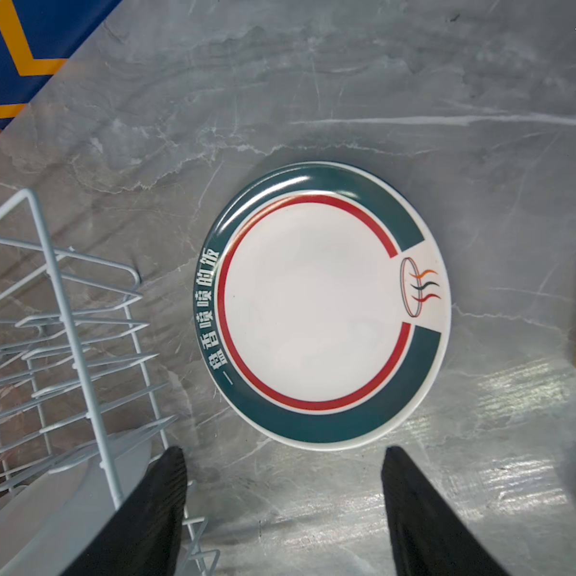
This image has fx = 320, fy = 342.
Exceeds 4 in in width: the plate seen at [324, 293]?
yes

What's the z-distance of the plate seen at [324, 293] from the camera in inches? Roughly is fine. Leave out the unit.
9

